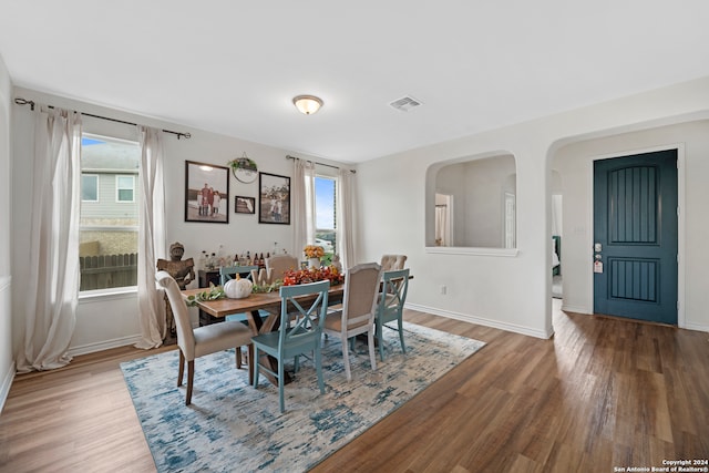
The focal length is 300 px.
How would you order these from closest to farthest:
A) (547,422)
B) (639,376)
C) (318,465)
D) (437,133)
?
(318,465) < (547,422) < (639,376) < (437,133)

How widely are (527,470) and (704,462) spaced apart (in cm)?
98

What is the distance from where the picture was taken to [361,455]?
1732 mm

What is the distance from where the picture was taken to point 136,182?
11.6 ft

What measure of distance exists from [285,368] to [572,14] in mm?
3451

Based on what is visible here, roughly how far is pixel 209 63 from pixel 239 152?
202 cm

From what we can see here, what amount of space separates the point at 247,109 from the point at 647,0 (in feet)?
11.0

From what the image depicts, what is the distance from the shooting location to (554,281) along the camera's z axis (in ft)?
24.4

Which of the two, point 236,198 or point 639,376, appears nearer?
point 639,376

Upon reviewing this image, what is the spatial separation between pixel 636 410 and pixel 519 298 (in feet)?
5.73

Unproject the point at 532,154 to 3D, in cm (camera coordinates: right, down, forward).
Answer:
(217, -100, 364)

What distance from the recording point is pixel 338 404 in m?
2.22

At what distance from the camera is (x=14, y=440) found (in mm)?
1851

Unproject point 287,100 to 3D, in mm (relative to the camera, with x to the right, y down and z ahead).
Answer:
(-703, -1430, 3135)

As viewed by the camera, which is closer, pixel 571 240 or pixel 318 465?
pixel 318 465

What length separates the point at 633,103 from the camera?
9.69 ft

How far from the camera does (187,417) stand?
2.09m

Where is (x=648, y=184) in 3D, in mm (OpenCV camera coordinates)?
(4119, -729, 4184)

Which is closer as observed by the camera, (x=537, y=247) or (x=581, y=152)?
(x=537, y=247)

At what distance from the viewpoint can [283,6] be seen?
1838 millimetres

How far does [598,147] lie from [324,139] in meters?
4.16

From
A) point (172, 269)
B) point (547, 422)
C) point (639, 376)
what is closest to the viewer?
point (547, 422)

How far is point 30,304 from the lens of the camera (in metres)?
2.82
